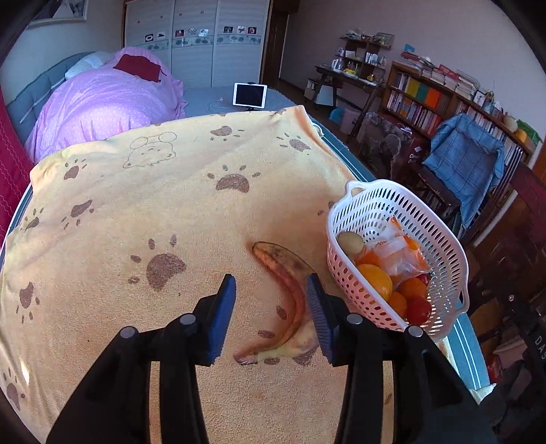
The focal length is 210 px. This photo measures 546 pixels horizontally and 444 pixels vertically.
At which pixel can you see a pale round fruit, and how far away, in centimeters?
[349, 242], 20.5 centimeters

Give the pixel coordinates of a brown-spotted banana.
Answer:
[300,302]

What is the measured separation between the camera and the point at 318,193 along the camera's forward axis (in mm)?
297

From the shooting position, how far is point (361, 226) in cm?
24.9

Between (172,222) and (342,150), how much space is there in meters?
0.369

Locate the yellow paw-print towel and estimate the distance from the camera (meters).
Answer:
(153,212), 0.232 meters

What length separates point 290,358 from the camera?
159 mm

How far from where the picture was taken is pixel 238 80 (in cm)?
293.4

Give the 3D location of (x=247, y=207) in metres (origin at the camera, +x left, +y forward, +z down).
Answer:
(0.029, 0.259, -0.022)

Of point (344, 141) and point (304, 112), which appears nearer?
point (304, 112)

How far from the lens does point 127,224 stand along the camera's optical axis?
212 mm

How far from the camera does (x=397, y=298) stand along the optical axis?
168mm

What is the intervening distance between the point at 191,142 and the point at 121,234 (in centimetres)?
21.5

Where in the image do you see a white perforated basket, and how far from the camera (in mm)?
[345,279], 169 mm

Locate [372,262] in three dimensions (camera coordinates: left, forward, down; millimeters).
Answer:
(-100, 189, 36)

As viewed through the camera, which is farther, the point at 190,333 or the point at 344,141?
the point at 344,141

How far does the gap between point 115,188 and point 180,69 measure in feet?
11.631

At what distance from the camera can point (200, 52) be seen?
93.25 inches

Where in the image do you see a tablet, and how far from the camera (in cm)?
[248, 95], 122.0 cm

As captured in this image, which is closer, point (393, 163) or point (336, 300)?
point (336, 300)

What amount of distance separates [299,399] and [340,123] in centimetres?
294.3

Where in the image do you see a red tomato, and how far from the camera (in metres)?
[418, 309], 0.155 metres

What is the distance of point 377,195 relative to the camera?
23.6 cm
